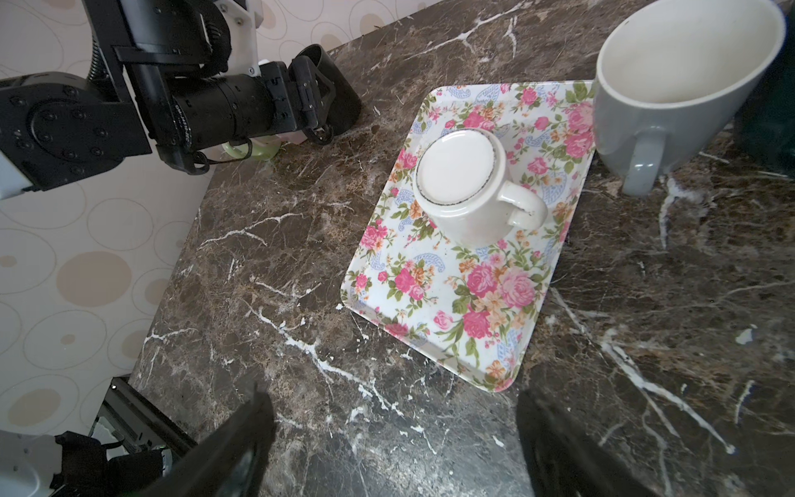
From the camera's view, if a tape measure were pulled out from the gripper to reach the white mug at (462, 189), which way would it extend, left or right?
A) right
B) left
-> A) right
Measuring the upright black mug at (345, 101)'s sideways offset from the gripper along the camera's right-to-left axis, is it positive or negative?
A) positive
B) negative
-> A) positive
